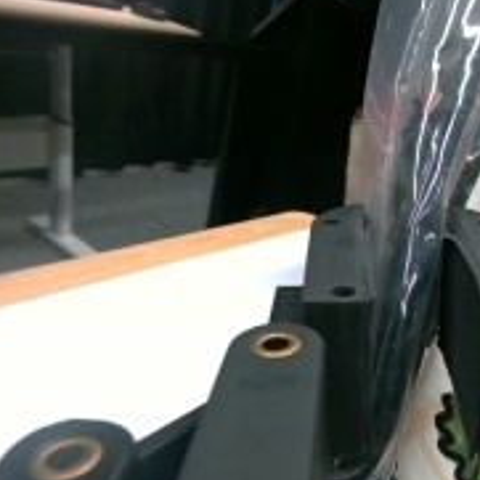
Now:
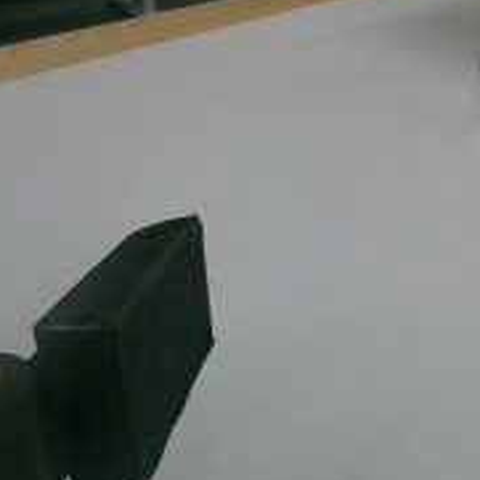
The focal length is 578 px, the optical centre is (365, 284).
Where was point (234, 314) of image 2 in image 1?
out of view
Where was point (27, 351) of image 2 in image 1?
out of view
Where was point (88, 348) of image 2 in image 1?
on the gripper
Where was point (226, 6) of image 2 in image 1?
[94, 262]
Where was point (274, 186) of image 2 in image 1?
hidden
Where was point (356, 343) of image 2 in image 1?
out of view
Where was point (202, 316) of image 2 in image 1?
on the gripper
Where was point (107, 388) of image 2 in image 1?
on the gripper
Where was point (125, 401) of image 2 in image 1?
on the gripper
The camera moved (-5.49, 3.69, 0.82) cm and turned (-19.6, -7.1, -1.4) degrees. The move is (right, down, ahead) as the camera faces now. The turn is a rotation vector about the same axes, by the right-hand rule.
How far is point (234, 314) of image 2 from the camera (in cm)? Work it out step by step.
Match in image 1: out of view, so can't triangulate
Depth by eye ≈ 24.4 cm
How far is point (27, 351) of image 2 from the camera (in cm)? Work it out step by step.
Match in image 1: out of view, so can't triangulate
Depth by eye ≈ 21.5 cm
